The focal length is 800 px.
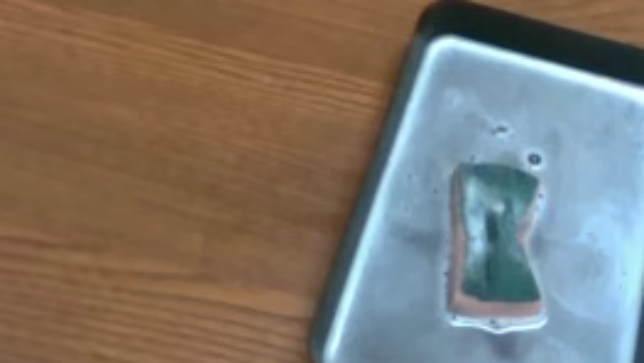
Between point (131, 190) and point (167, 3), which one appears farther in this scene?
point (167, 3)

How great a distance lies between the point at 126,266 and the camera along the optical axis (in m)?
0.488

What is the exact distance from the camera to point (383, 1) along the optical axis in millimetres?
576

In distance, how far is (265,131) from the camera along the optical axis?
1.735 feet

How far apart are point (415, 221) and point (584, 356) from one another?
0.129 m

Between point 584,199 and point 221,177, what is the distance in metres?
0.229

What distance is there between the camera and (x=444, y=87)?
52.7 centimetres

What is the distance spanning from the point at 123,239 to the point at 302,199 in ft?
0.352

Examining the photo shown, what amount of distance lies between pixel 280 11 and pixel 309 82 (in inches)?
2.52

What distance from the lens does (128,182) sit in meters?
0.515

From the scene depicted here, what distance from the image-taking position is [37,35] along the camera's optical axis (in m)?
0.571

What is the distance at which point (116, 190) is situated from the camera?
0.512 metres

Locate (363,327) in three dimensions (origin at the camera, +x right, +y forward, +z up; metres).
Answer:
(0.025, 0.456, -0.084)

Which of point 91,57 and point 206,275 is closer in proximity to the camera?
point 206,275

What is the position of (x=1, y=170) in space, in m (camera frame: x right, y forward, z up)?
(-0.191, 0.522, 0.006)

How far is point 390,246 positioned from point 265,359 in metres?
0.097

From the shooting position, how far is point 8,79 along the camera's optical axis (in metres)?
0.554

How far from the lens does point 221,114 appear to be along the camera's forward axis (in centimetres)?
53.6

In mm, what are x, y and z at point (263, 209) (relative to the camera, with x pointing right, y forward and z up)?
(-34, 502, -18)

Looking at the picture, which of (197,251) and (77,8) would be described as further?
(77,8)

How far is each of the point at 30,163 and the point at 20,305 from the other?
9.3 cm
